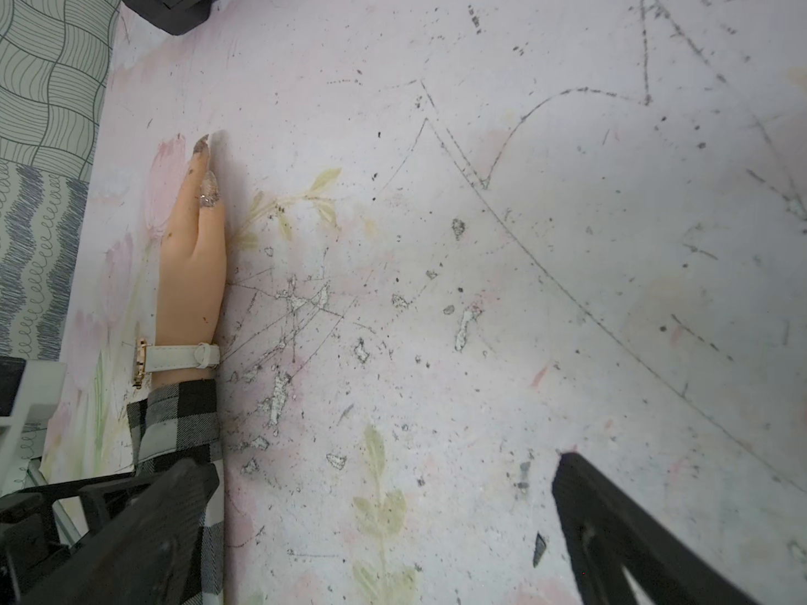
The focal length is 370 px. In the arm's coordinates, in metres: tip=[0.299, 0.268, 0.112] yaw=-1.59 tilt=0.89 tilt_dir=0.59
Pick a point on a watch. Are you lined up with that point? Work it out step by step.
Watch: at (170, 356)
Going straight down, the gripper lands at: (495, 426)
Error right in the image ≈ -0.223 m
Error up in the image ≈ 0.028 m
Image right, in the arm's axes = (cos(yaw), sin(yaw)) = (cos(-1.59), sin(-1.59)) = (-0.019, -1.000)
Image up, in the arm's axes = (-sin(yaw), cos(yaw)) = (1.000, -0.019)
Move = error right × image right + error up × image up = -0.223 × (-0.019, -1.000) + 0.028 × (1.000, -0.019) = (0.032, 0.222) m
New position = tip + move = (0.299, 0.268) + (0.032, 0.222) = (0.331, 0.490) m
Length of the move = √(0.032² + 0.222²) = 0.224 m
Lined up (within 0.02 m)? 0.224 ≥ 0.02, so no
